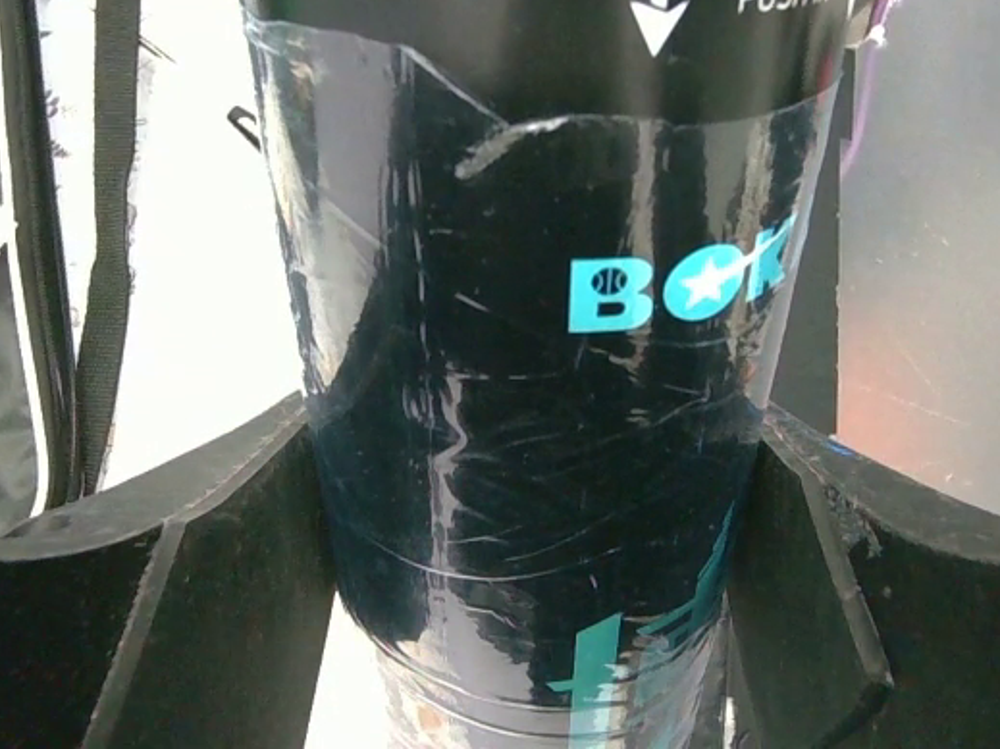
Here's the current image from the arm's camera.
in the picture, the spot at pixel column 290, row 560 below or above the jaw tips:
below
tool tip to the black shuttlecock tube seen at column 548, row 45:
0.100 meters
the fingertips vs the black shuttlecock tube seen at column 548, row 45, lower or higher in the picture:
lower
